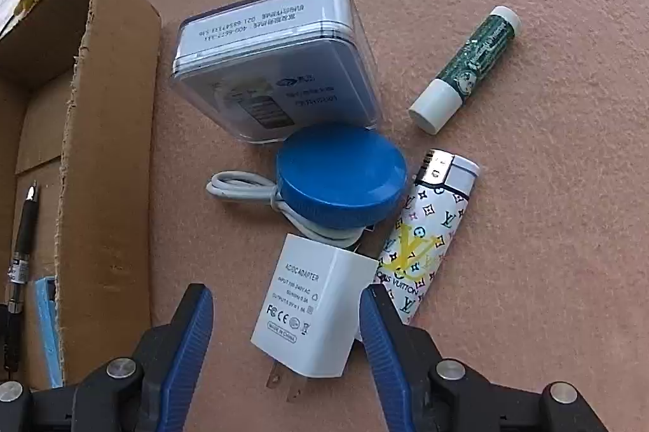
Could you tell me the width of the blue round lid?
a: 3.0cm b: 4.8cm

b

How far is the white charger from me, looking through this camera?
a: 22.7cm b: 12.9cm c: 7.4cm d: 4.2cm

b

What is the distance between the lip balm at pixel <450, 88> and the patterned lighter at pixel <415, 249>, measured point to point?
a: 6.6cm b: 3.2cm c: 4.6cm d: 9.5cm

a

